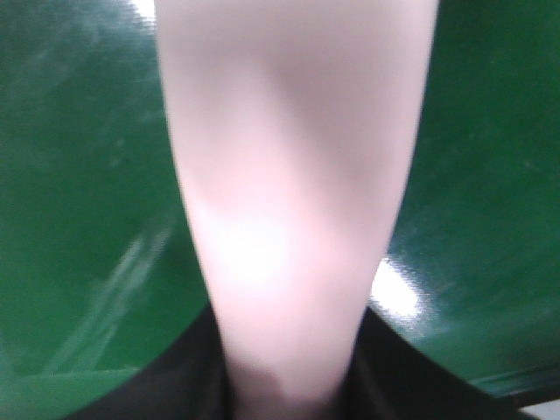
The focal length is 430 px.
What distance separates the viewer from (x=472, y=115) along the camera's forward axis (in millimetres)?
138

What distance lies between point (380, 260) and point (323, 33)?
45 millimetres

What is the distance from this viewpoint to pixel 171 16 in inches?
2.74

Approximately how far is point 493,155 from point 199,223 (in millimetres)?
107

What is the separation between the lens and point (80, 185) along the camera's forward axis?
0.485ft

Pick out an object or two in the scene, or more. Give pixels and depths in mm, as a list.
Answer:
- slim pinkish-beige plastic broom (289,175): 72 mm

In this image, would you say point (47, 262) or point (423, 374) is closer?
point (423, 374)

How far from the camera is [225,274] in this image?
80mm

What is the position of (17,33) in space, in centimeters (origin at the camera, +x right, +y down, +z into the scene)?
(-7.7, -4.7, 12.6)

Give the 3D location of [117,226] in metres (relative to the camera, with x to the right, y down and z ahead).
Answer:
(-0.059, 0.011, 0.155)

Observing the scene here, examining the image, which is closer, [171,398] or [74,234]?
[171,398]

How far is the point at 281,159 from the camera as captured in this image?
0.233ft

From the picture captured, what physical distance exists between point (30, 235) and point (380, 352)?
0.13 m

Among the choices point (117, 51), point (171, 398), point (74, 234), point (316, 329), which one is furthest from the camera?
point (74, 234)

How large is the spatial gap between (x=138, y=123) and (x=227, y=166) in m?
0.08

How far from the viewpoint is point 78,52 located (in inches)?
5.06

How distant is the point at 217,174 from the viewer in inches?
2.92

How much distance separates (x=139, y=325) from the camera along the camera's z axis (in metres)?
0.17
